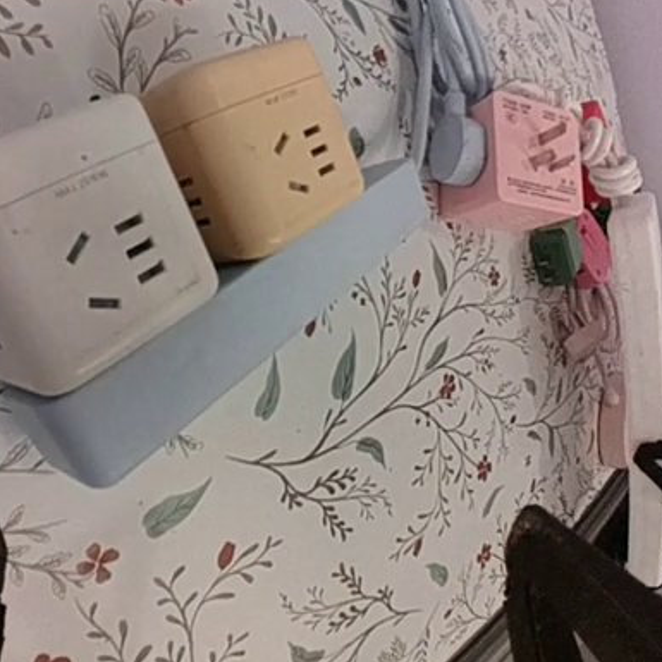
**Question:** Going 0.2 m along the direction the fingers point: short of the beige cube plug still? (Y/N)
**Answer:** N

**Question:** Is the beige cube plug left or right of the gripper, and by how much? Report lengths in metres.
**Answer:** left 0.002

